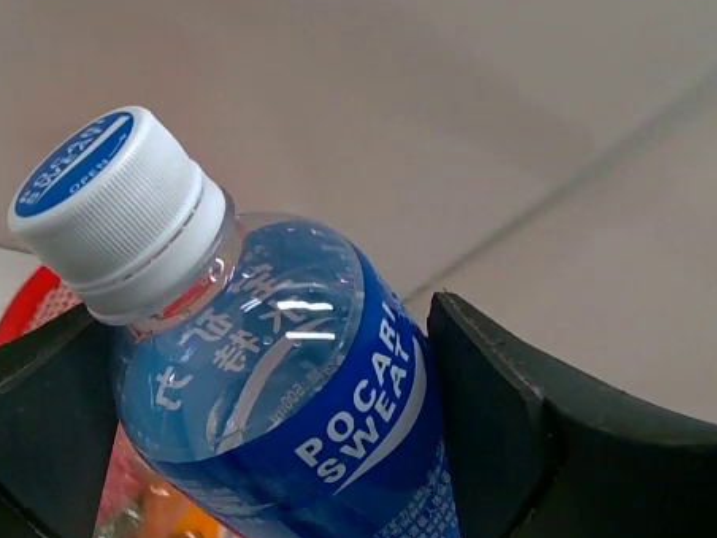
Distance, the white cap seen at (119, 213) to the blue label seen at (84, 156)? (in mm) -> About 14 mm
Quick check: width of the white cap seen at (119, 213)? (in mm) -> About 34 mm
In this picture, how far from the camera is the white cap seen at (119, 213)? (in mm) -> About 97 mm
